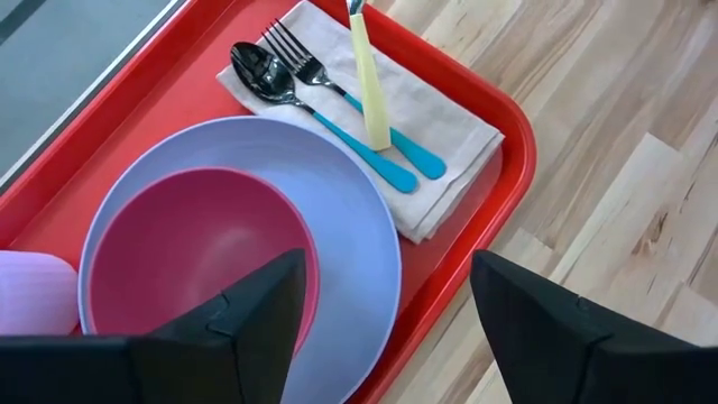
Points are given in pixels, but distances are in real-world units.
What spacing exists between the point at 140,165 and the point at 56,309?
0.405 ft

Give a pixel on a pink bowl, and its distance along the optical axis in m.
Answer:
[203, 253], 0.282 m

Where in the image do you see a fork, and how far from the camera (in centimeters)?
[294,51], 33.7 centimeters

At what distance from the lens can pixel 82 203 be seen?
328 mm

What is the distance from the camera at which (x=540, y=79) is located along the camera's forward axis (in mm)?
343

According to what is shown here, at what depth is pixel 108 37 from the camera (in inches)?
52.50

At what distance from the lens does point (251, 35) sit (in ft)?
1.169

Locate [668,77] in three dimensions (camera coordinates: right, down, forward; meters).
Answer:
(0.289, -0.120, 0.339)

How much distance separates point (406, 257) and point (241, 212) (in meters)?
0.141

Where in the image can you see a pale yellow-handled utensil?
(369,79)

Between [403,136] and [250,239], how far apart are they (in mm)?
158

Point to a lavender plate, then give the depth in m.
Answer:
[353,213], 0.310 m

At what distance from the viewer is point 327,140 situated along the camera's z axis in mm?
296

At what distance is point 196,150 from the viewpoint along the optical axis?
1.017ft

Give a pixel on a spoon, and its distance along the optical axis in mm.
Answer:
[260, 70], 319 mm

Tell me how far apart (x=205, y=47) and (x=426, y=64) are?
0.216 m

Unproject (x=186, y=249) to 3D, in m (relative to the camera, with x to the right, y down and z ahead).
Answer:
(-0.133, 0.033, 0.275)

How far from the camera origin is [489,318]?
0.095 meters

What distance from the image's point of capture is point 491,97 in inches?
12.47

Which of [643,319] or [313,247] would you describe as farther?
[643,319]

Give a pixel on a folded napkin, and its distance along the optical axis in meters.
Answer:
(460, 135), 0.321 meters

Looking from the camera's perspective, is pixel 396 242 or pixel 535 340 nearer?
pixel 535 340

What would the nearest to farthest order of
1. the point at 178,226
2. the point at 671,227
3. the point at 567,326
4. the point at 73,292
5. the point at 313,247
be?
the point at 567,326 → the point at 313,247 → the point at 178,226 → the point at 73,292 → the point at 671,227
